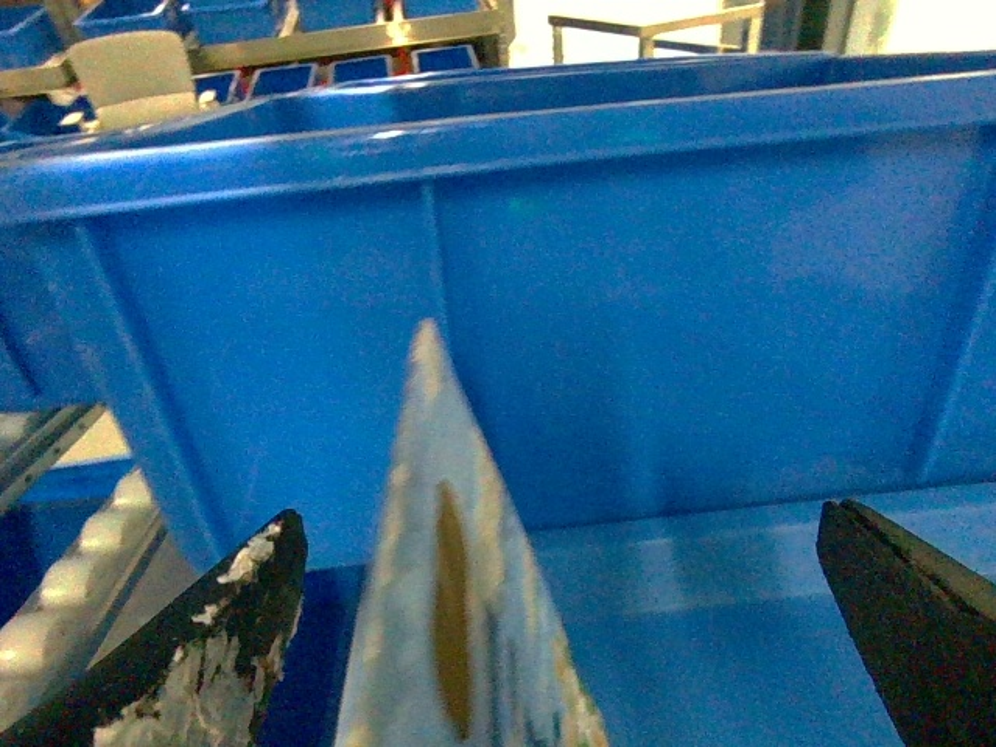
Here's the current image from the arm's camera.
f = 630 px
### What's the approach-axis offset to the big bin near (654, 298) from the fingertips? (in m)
0.118 metres.

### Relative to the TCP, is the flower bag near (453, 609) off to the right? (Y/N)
N.

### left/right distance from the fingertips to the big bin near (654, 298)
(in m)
0.039 metres right.

